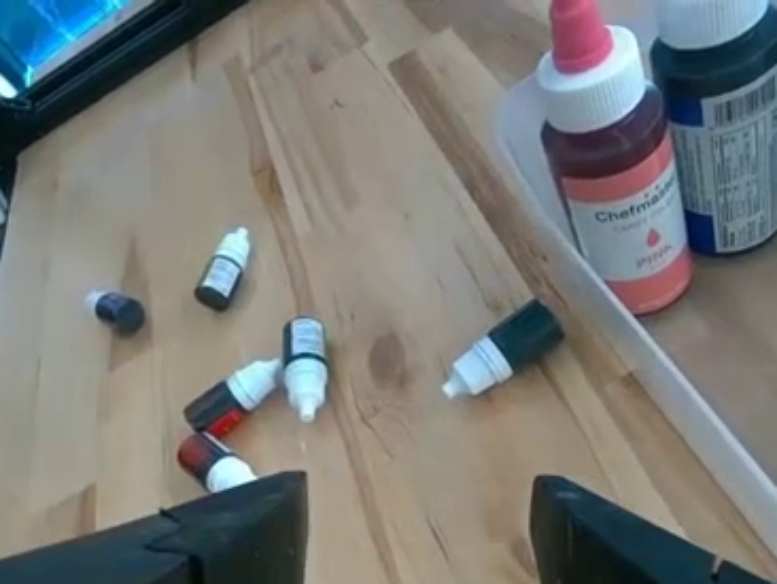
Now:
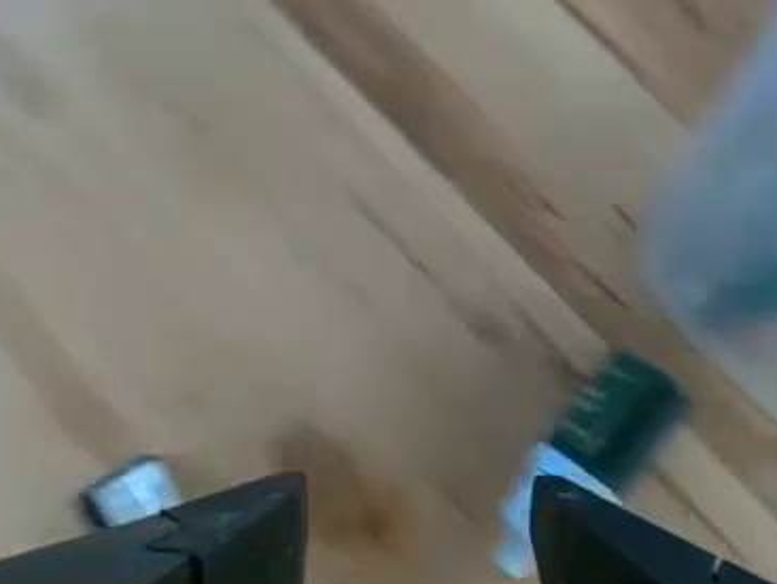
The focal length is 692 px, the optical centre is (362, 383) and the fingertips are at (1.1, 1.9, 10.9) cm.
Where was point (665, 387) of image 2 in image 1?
[550, 317]
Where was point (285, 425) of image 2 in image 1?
[384, 332]
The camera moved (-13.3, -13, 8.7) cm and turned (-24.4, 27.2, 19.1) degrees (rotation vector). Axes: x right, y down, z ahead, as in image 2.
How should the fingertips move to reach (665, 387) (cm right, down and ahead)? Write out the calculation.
Same point in image 1: (550, 317)
Lens distortion: small
Without the rotation = (550, 317) rotated by (24.4, -27.2, -19.1) degrees = (125, -24)
Disparity in x = 125 - 665 = -540 px
Pixels from centre = 125 - 362 = -237 px
Depth = (focal length × move right - pixels from centre × move ahead) / disparity = (692 × (-13.3) - (-237) × 8.7) / (-540) = (-9203.6 - (-2061.9)) / (-540) = -7141.7 / (-540) = 13.2 cm
Right of the camera = (x - centre x) × depth / focal length = (665 - 362) × 13.2 / 692 = 5.8 cm
Down from the camera = (y - centre y) × depth / focal length = (387 - 383) × 13.2 / 692 = 0.1 cm
From the fingertips = (right, down, depth) - fingertips = (5.8, 0.1, 13.2) - (1.1, 1.9, 10.9) = (4.7, -1.8, 2.3) cm
Would closing now pinch that exact spot? no
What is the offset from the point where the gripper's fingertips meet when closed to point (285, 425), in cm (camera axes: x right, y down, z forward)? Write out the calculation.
Same point in image 1: (384, 332)
Lens distortion: small
Without the rotation = (384, 332) rotated by (24.4, -27.2, -19.1) degrees = (-73, 38)
Disparity in y = 38 - 425 = -387 px
Pixels from centre = 38 - 383 = -345 px
Depth = (focal length × move down - pixels from centre × move ahead) / disparity = (692 × (-13) - (-345) × 8.7) / (-387) = (-8996 - (-3001.5)) / (-387) = -5994.5 / (-387) = 15.5 cm
Right of the camera = (x - centre x) × depth / focal length = (285 - 362) × 15.5 / 692 = -1.7 cm
Down from the camera = (y - centre y) × depth / focal length = (425 - 383) × 15.5 / 692 = 0.9 cm
From the fingertips = (right, down, depth) - fingertips = (-1.7, 0.9, 15.5) - (1.1, 1.9, 10.9) = (-2.8, -1.0, 4.6) cm
Would closing now pinch that exact spot? no
